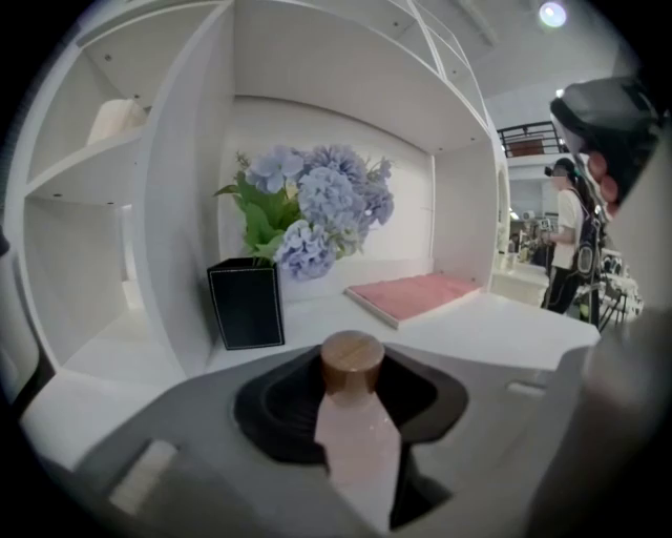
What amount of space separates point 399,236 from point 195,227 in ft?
1.763

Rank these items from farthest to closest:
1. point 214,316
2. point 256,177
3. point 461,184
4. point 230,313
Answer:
point 461,184 → point 214,316 → point 230,313 → point 256,177

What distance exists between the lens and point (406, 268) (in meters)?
0.545

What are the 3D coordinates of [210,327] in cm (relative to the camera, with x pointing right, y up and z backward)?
(-20.4, -9.2, -19.9)

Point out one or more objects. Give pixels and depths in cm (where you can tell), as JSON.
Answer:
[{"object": "small bottle", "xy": [354, 431]}, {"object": "black square vase", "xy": [247, 305], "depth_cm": 18.8}, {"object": "round wooden cap", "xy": [352, 360]}]

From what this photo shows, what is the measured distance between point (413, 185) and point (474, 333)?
0.505m

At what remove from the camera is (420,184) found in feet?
1.716

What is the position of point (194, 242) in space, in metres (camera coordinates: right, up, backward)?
(-0.205, 0.037, -0.175)

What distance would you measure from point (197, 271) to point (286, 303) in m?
0.223

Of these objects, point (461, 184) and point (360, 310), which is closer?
point (360, 310)

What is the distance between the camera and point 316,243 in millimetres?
102

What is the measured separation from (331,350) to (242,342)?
0.619ft

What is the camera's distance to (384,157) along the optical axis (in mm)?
436

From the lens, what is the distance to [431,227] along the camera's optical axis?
58.7cm

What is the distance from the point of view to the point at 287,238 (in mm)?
100

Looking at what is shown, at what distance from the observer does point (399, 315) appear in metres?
0.296

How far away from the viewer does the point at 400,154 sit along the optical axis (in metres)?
0.460

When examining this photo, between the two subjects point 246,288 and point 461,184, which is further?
point 461,184
